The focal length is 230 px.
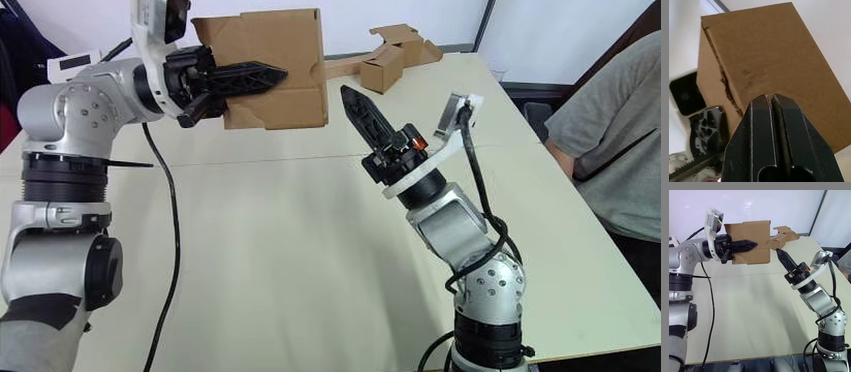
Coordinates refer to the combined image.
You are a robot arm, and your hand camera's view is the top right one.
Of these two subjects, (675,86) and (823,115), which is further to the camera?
(675,86)

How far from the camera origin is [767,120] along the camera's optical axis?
0.241 feet

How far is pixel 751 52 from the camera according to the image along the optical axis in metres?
0.126

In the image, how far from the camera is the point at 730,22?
5.10 inches

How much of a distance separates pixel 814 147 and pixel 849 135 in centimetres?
6.2

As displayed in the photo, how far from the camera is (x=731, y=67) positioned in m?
0.120

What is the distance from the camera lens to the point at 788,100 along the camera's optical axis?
0.087 meters

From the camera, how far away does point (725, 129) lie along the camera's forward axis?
0.158m

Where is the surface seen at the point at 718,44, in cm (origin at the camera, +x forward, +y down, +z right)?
(12.2, -2.5, -2.3)

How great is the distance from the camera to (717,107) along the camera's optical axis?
151mm

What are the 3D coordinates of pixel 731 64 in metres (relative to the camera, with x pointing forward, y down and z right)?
(0.120, -0.014, -0.015)

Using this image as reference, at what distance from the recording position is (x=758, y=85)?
0.120 metres

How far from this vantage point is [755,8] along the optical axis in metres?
0.138

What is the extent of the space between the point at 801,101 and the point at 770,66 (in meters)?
0.026

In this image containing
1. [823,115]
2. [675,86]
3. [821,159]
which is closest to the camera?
[821,159]

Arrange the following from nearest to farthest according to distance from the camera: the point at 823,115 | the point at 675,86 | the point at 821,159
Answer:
the point at 821,159
the point at 823,115
the point at 675,86

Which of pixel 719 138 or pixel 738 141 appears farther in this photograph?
pixel 719 138

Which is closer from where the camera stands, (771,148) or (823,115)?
(771,148)

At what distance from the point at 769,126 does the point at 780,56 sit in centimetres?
6.8

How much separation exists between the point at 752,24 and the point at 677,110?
0.429 ft

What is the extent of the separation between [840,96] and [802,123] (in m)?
0.065

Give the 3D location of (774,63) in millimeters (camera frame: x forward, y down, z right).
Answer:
(128, -15, 8)

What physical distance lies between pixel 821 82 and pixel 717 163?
0.358 feet
